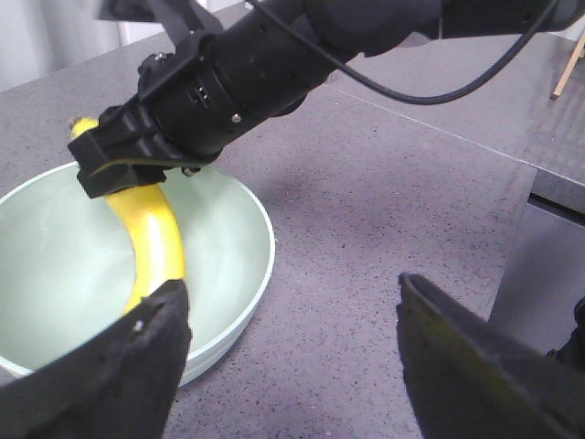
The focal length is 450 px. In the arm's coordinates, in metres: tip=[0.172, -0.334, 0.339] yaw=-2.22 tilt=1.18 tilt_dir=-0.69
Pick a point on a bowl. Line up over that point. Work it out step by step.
Bowl: at (232, 266)
Where the gripper would land: below the picture
Gap right in the picture ≈ -0.020 m
Gap up in the picture ≈ 0.170 m
Picture right, in the arm's axes = (cos(yaw), sin(yaw)) = (cos(-2.22), sin(-2.22)) = (-0.605, -0.797)
Picture up, in the arm's axes = (-sin(yaw), cos(yaw)) = (0.797, -0.605)
Move = gap right · picture right + gap up · picture up = -0.020 · (-0.605, -0.797) + 0.170 · (0.797, -0.605) = (0.148, -0.087) m
Target = tip + move = (0.172, -0.334) + (0.148, -0.087) = (0.320, -0.421) m
Distance to move = √(0.148² + (-0.087)²) = 0.172 m
Lined up already (within 0.02 m)? 0.172 ≥ 0.02, so no
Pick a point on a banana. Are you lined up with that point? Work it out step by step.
Banana: at (154, 240)
Where the gripper would land: below the picture
Gap right in the picture ≈ -0.078 m
Gap up in the picture ≈ 0.161 m
Picture right, in the arm's axes = (cos(yaw), sin(yaw)) = (cos(-2.22), sin(-2.22)) = (-0.605, -0.797)
Picture up, in the arm's axes = (-sin(yaw), cos(yaw)) = (0.797, -0.605)
Move = gap right · picture right + gap up · picture up = -0.078 · (-0.605, -0.797) + 0.161 · (0.797, -0.605) = (0.176, -0.035) m
Target = tip + move = (0.172, -0.334) + (0.176, -0.035) = (0.348, -0.369) m
Distance to move = √(0.176² + (-0.035)²) = 0.179 m
Lined up (within 0.02 m)? 0.179 ≥ 0.02, so no
